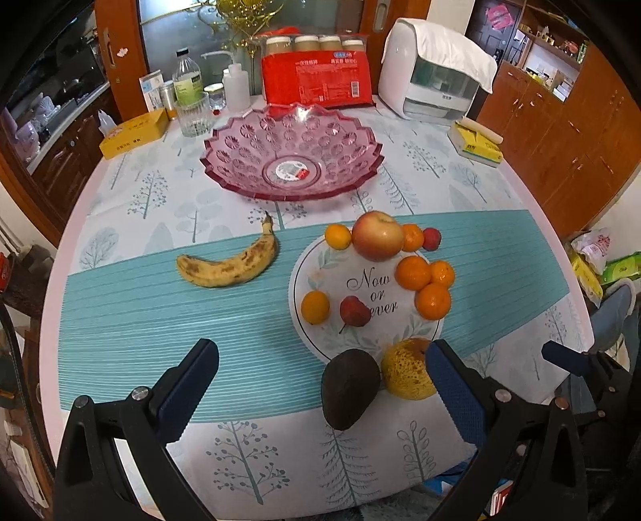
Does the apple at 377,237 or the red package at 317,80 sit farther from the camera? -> The red package.
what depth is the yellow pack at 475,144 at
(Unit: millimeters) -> 450 millimeters.
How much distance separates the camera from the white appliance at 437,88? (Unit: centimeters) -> 44.4 centimeters.
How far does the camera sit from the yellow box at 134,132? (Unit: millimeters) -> 392 millimeters.
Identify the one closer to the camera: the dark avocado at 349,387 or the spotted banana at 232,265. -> The dark avocado.
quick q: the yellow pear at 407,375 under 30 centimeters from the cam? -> Yep.
